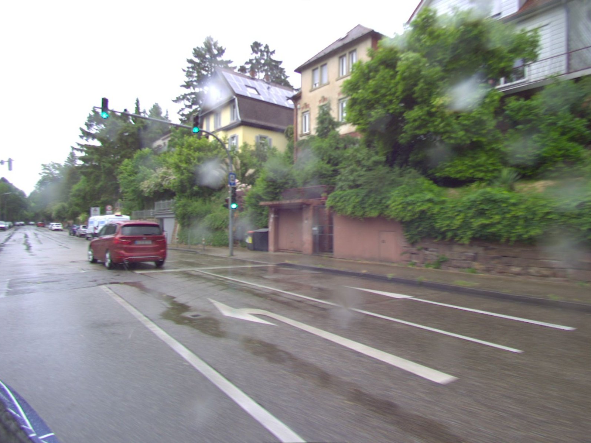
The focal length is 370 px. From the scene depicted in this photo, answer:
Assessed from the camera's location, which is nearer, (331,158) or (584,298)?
(584,298)

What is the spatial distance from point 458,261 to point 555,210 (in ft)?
9.65

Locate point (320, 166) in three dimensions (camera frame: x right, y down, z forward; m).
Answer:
(1.30, -2.81, 19.27)

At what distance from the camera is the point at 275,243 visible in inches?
732

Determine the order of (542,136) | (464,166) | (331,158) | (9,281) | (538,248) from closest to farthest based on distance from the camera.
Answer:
(538,248) < (9,281) < (542,136) < (464,166) < (331,158)

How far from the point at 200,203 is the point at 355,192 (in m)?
15.2

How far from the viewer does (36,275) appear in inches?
449

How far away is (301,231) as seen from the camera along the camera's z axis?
17.1 m

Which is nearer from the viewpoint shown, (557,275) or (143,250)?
(557,275)

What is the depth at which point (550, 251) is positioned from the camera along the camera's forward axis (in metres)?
8.83

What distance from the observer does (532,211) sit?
350 inches

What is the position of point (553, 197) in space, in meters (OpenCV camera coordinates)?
(6.30, -0.57, 8.77)

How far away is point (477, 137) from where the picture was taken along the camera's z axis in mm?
13161

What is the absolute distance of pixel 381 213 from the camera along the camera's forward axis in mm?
12952

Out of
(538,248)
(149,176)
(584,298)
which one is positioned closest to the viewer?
(584,298)

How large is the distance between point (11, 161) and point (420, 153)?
89.7 feet

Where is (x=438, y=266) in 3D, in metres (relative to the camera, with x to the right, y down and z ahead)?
(4.41, 1.35, 11.24)

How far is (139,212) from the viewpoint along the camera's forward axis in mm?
40892

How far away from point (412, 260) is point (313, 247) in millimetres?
5206

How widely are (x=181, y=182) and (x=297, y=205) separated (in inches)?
593

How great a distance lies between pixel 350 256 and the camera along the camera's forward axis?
14.3m

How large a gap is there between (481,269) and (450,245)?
1158 millimetres

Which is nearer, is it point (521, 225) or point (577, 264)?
point (577, 264)
